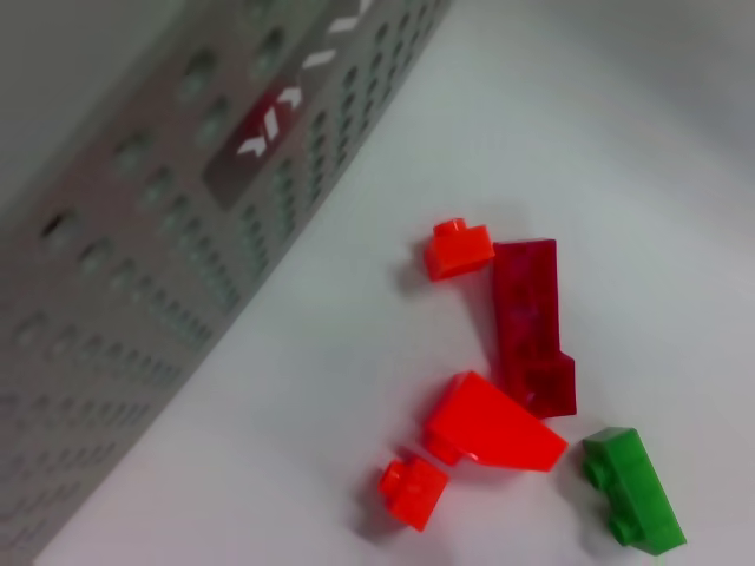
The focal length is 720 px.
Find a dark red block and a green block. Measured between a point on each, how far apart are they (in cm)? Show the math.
Dark red block: at (533, 324), depth ≈ 19.6 cm
Green block: at (631, 488), depth ≈ 18.0 cm
Gap in the image plane ≈ 4.5 cm
Depth gap = 19.6 - 18.0 = 1.6 cm
Total distance = sqrt(gap in the image plane^2 + depth gap^2) = sqrt(4.5^2 + 1.6^2) = 4.8 cm
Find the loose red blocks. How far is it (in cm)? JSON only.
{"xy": [490, 426], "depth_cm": 18.3}
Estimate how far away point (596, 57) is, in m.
0.216
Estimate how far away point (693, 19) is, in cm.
22.0
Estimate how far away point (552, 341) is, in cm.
19.4
